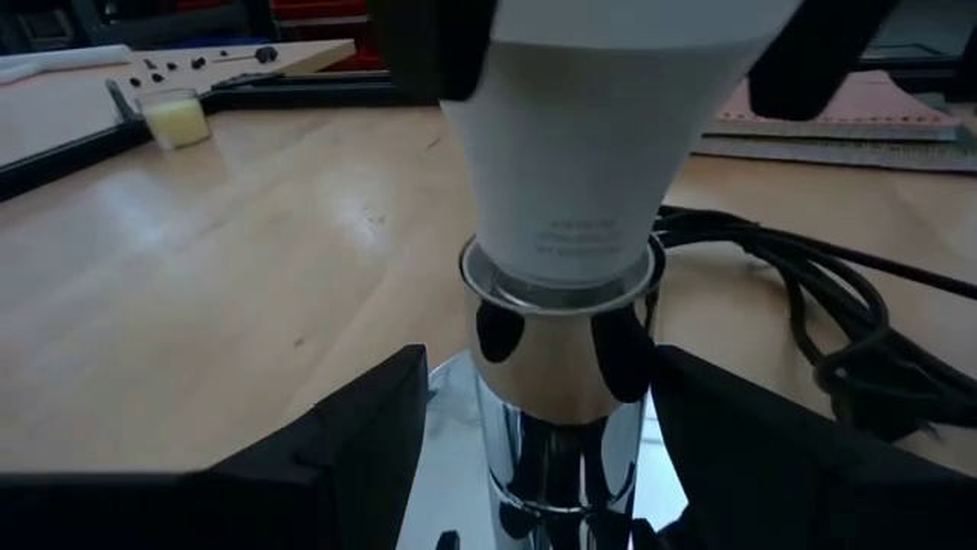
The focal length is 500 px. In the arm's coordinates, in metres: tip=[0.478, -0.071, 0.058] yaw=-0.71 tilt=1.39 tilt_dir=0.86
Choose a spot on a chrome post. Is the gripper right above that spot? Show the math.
Chrome post: at (557, 381)
Where the gripper would land: (535, 513)
Error right in the image ~ 0.002 m
Error up in the image ~ -0.021 m (as if seen from straight overhead; perspective puts the point's pixel above the landing spot)
Image right, in the arm's axes = (cos(yaw), sin(yaw)) = (cos(-0.71), sin(-0.71)) = (0.758, -0.652)
Image up, in the arm's axes = (-sin(yaw), cos(yaw)) = (0.652, 0.758)
Move = error right * image right + error up * image up = 0.002 * (0.758, -0.652) + (-0.021) * (0.652, 0.758) = (-0.012, -0.017) m
New position = tip + move = (0.478, -0.071) + (-0.012, -0.017) = (0.466, -0.088) m
Length of the move = sqrt((-0.012)**2 + (-0.017)**2) = 0.021 m
Lined up (within 0.02 m)? 0.021 >= 0.02, so no
